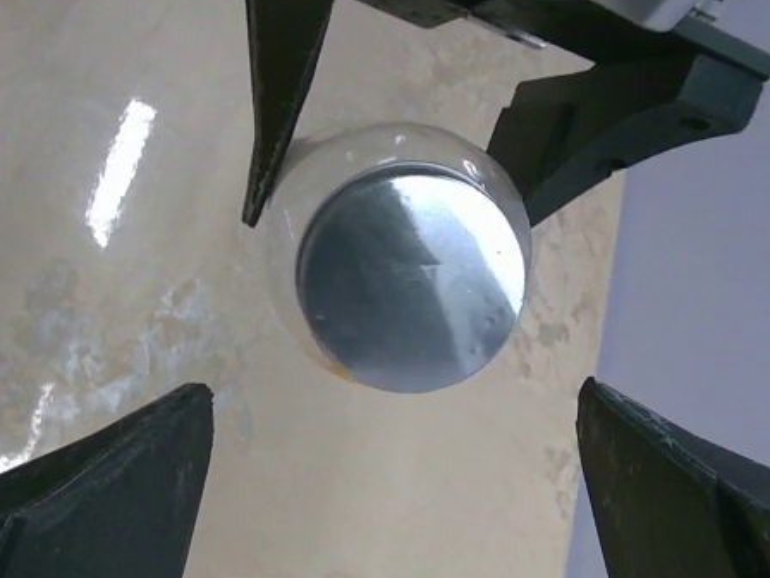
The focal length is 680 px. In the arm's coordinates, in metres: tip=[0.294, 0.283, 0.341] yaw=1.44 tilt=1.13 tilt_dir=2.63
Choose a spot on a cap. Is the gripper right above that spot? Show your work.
Cap: at (411, 281)
Going straight down, the gripper lands at: (352, 398)
Offset right in the image: about 0.005 m
Offset up in the image: about 0.027 m
Image right, in the arm's axes = (cos(yaw), sin(yaw)) = (cos(1.44), sin(1.44)) = (0.130, 0.991)
Image up, in the arm's axes = (-sin(yaw), cos(yaw)) = (-0.991, 0.130)
Move = offset right * image right + offset up * image up = 0.005 * (0.130, 0.991) + 0.027 * (-0.991, 0.130) = (-0.026, 0.008) m
Goal = tip + move = (0.294, 0.283) + (-0.026, 0.008) = (0.268, 0.291) m
Distance to move = sqrt((-0.026)^2 + 0.008^2) = 0.027 m
Lined up (within 0.02 m)? 0.027 >= 0.02, so no
